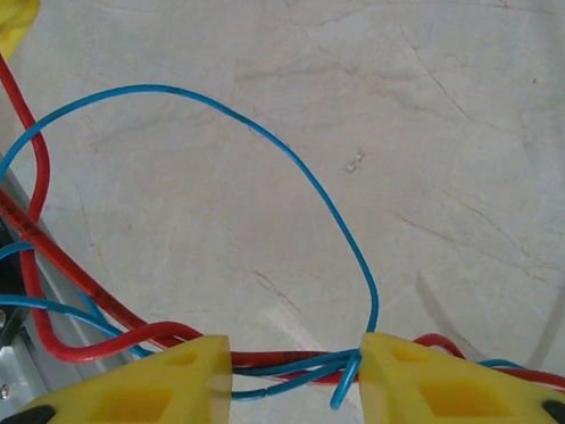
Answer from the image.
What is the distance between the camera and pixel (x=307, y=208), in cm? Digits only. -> 21.6
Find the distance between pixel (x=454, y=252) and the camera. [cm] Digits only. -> 17.6
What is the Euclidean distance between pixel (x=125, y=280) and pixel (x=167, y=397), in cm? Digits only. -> 21.8
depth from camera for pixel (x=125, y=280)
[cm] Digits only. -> 27.5
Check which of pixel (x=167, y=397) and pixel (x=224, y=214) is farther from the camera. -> pixel (x=224, y=214)
